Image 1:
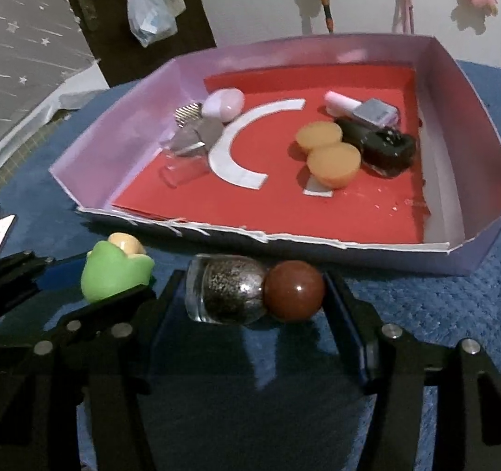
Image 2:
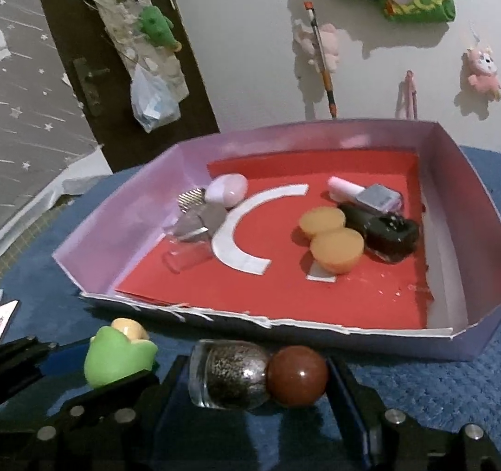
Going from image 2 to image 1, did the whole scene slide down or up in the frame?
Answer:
up
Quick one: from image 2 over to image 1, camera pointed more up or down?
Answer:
down
